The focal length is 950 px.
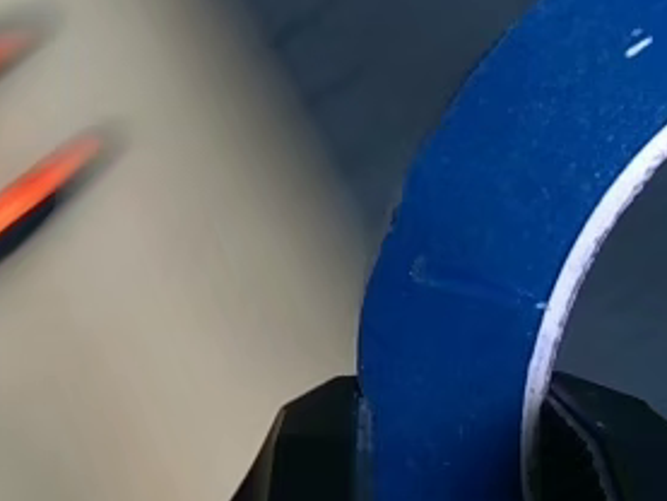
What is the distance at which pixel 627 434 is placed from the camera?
8.2 centimetres

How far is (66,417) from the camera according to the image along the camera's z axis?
264 mm

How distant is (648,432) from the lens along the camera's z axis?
0.271ft

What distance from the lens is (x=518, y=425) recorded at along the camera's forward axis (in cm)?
9.1

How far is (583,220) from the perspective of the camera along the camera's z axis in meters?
0.091

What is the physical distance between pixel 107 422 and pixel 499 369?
0.204m

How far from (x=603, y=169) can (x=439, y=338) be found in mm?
23

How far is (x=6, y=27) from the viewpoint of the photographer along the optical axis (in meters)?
0.282

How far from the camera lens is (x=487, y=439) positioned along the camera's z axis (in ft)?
0.300

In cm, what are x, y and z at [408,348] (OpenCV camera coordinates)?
(0.7, 1.0, 9.3)

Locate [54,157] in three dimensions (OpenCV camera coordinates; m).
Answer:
(-0.081, -0.027, 0.280)

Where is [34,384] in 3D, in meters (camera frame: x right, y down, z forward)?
(-0.082, 0.037, 0.259)

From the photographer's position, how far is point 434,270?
0.304 ft

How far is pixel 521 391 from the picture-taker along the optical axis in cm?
9.1
